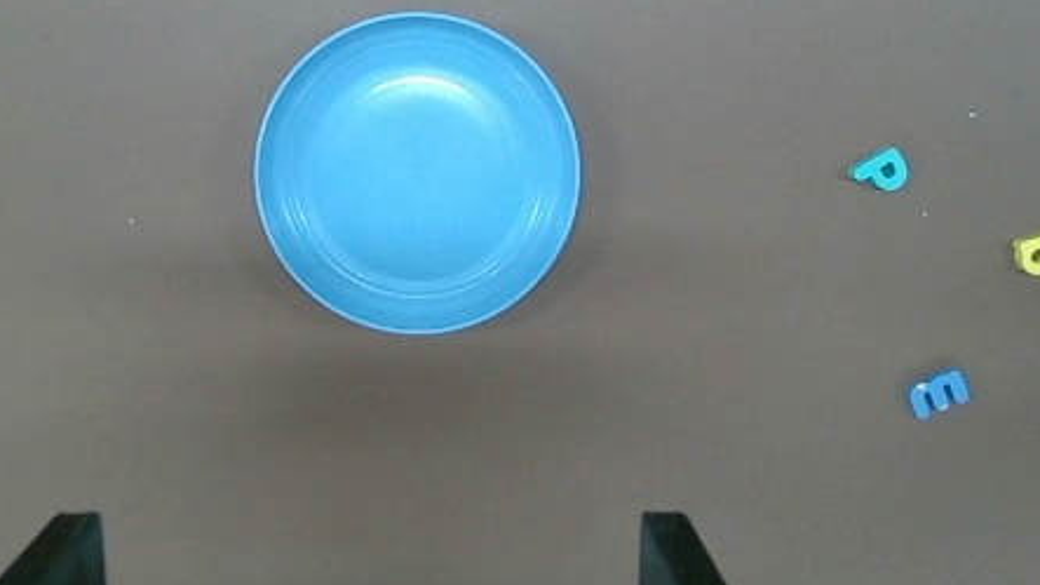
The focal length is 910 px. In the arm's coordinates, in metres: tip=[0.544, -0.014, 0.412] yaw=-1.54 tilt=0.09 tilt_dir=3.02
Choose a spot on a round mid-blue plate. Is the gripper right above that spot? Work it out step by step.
Round mid-blue plate: at (416, 167)
Where the gripper would land: (424, 173)
Gap right in the picture: about -0.005 m
Gap up in the picture: about 0.004 m
Picture right, in the arm's axes = (cos(yaw), sin(yaw)) = (cos(-1.54), sin(-1.54)) = (0.031, -1.000)
Picture up, in the arm's axes = (-sin(yaw), cos(yaw)) = (1.000, 0.031)
Move = gap right * picture right + gap up * picture up = -0.005 * (0.031, -1.000) + 0.004 * (1.000, 0.031) = (0.004, 0.005) m
Goal = tip + move = (0.544, -0.014) + (0.004, 0.005) = (0.548, -0.009) m
Length of the move = sqrt(0.004^2 + 0.005^2) = 0.006 m
Lined up (within 0.02 m)? 0.006 < 0.02, so yes
